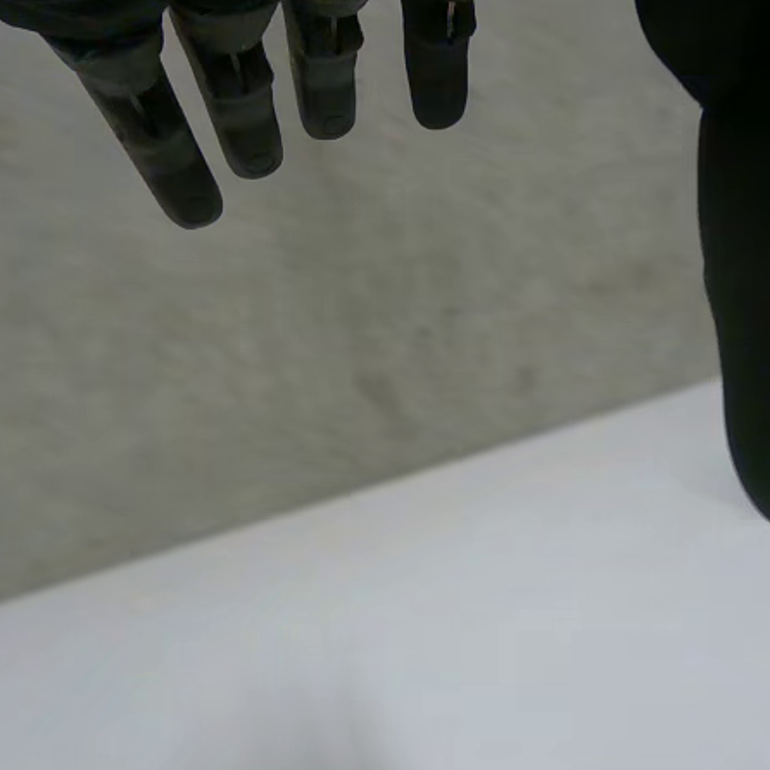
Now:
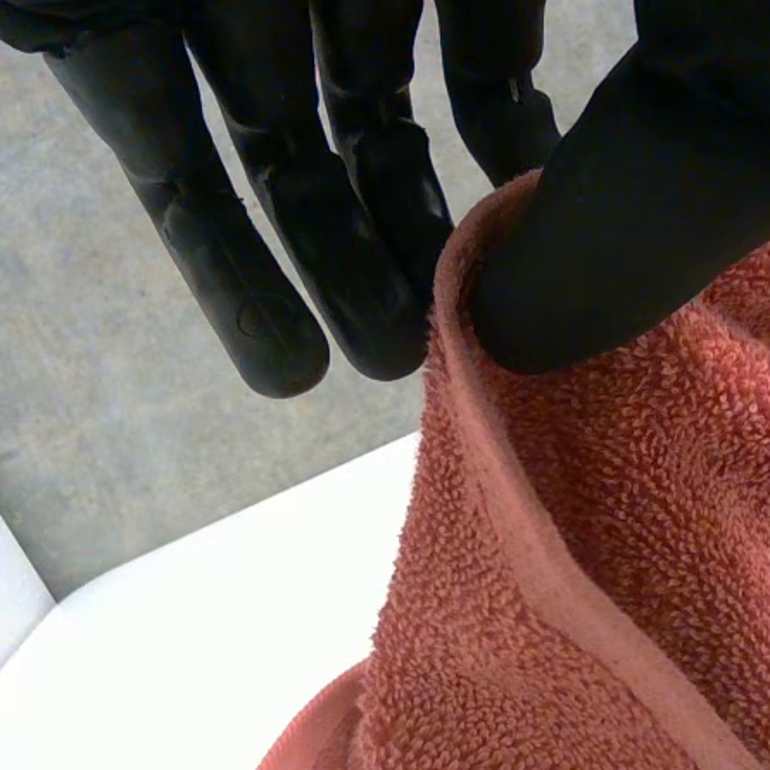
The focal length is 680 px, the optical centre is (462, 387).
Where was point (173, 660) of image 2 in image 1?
out of view
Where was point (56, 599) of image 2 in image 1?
out of view
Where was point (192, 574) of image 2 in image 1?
out of view
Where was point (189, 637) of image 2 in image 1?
out of view
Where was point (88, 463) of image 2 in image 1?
out of view
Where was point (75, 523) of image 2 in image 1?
out of view
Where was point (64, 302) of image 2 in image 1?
out of view
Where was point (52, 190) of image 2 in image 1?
out of view
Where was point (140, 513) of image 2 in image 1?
out of view
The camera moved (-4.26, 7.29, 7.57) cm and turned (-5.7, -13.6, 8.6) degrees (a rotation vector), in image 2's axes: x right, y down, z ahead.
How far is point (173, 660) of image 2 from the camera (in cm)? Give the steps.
Same point in image 1: out of view, so can't triangulate
Depth by eye ~ 41.4 cm
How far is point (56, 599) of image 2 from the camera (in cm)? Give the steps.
Same point in image 1: out of view, so can't triangulate
Depth by eye ~ 63.1 cm
